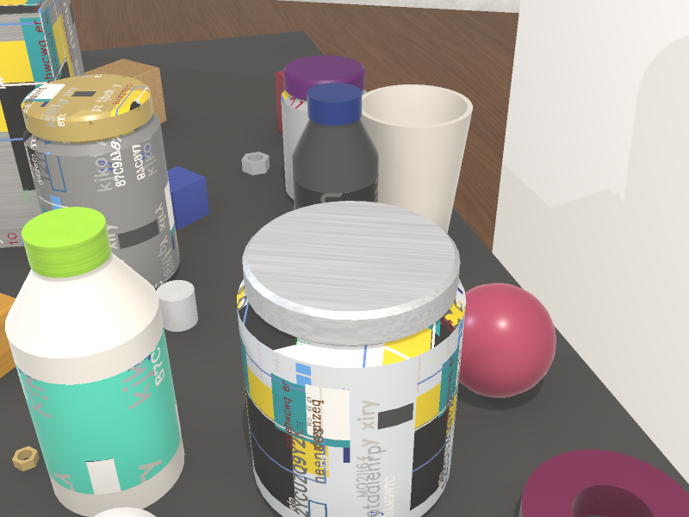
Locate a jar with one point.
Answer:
[105, 164]

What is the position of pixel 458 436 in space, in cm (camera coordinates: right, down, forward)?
(5.5, 8.5, 37.2)

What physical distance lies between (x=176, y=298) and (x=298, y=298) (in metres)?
0.181

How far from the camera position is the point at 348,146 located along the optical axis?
1.385 ft

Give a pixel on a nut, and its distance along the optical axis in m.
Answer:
(256, 163), 0.604 m

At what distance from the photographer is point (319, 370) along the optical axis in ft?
0.890

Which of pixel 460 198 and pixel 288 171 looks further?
pixel 460 198

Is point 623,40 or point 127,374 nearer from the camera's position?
point 127,374

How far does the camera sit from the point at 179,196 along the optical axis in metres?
0.529

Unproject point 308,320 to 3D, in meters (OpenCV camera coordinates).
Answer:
(-0.012, 0.021, 0.266)

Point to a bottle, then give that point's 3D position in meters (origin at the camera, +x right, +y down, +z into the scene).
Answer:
(94,367), at (-0.093, 0.041, 0.291)

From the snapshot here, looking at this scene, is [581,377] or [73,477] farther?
[581,377]

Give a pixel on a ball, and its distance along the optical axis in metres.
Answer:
(505,340), 0.361 metres

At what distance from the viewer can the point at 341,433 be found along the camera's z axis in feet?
0.938

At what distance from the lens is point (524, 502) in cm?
31.5

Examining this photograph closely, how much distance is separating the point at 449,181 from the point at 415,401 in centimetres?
21.5

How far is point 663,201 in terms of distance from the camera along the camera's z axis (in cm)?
79.0

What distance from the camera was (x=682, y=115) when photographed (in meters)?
0.743

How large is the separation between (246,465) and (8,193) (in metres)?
0.260

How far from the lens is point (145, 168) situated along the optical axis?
0.431 meters

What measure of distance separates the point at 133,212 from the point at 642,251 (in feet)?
1.951
